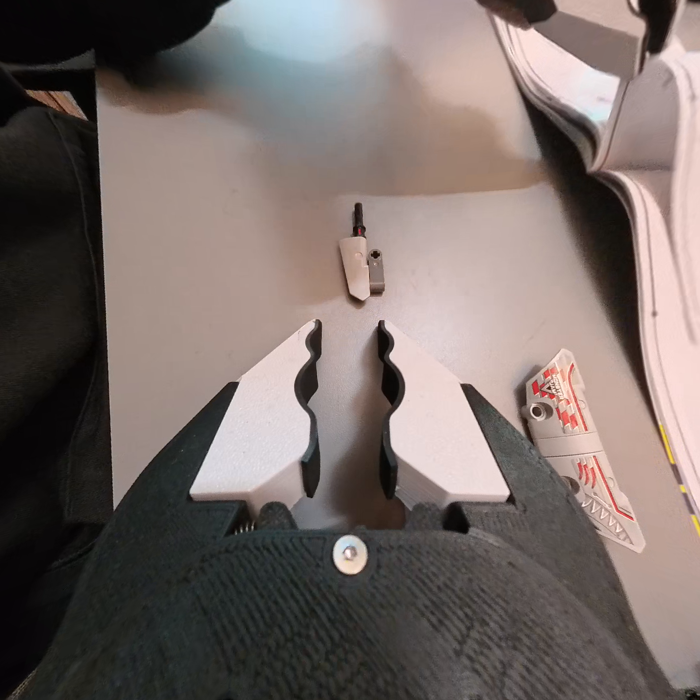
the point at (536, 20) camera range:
119 mm
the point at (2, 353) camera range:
126 mm
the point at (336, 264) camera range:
166 mm
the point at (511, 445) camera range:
73 mm
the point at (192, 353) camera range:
151 mm
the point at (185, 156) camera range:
184 mm
